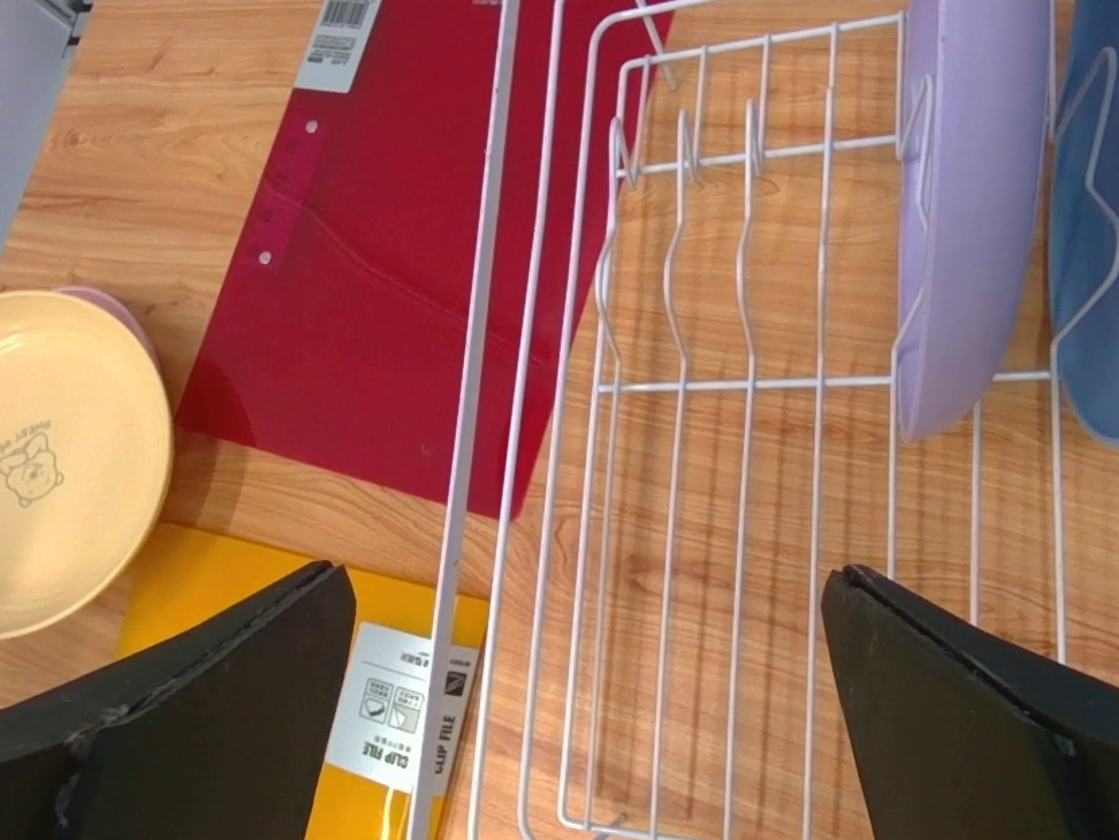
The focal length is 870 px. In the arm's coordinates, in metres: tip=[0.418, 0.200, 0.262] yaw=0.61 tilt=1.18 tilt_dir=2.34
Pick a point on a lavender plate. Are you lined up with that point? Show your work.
Lavender plate: at (969, 202)
Spot straight below the gripper: (797, 664)
Gap right in the image ≈ 0.074 m
Gap up in the image ≈ 0.092 m
Image right, in the arm's axes = (cos(yaw), sin(yaw)) = (cos(0.61), sin(0.61)) = (0.820, 0.573)
Image up, in the arm's axes = (-sin(yaw), cos(yaw)) = (-0.573, 0.820)
Move = gap right × image right + gap up × image up = 0.074 × (0.820, 0.573) + 0.092 × (-0.573, 0.820) = (0.008, 0.118) m
Goal = tip + move = (0.418, 0.200) + (0.008, 0.118) = (0.426, 0.318) m
Distance to move = √(0.008² + 0.118²) = 0.118 m
Lined up (within 0.02 m)? 0.118 ≥ 0.02, so no
